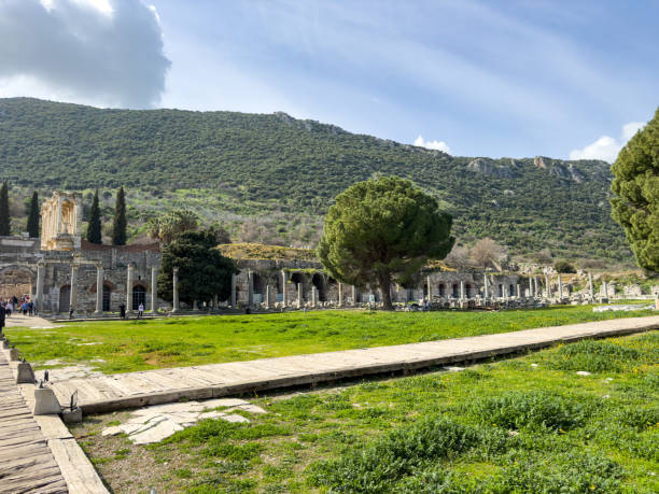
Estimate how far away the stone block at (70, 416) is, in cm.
507.8
